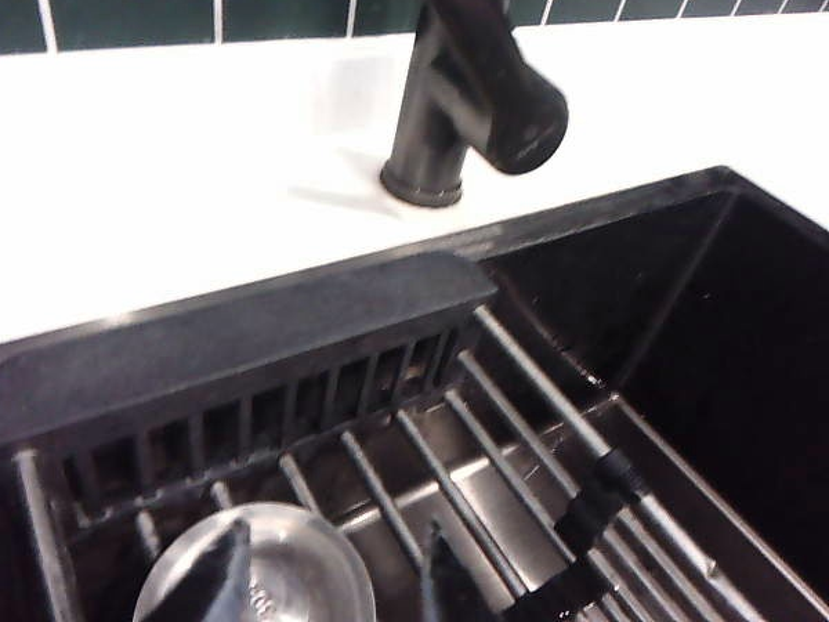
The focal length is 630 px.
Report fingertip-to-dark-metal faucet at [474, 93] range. 9 inches from the fingertips.
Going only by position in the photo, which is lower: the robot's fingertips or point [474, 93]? In the photo, the robot's fingertips appear lower than point [474, 93].
